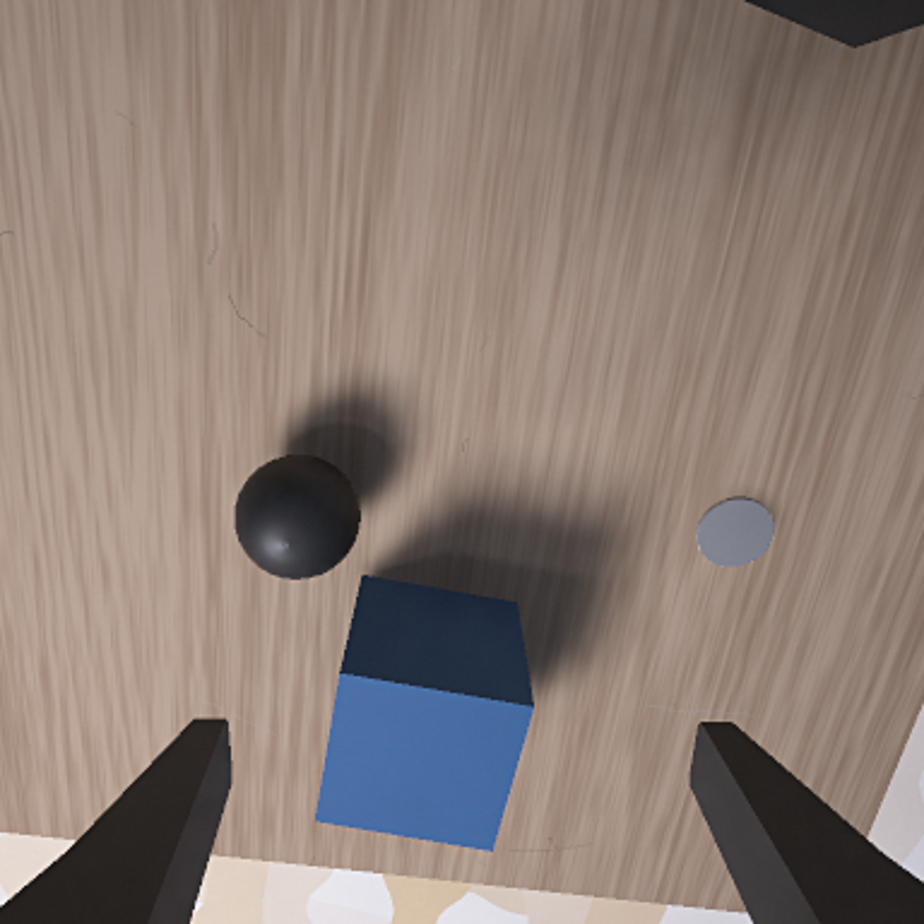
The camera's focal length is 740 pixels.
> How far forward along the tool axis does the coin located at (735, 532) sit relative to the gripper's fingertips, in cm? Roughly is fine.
12 cm
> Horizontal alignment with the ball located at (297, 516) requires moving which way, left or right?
left
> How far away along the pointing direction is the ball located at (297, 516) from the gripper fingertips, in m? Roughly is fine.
0.09 m
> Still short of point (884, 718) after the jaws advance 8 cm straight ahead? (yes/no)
yes
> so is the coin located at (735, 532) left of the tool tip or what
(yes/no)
no
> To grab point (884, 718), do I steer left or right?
right
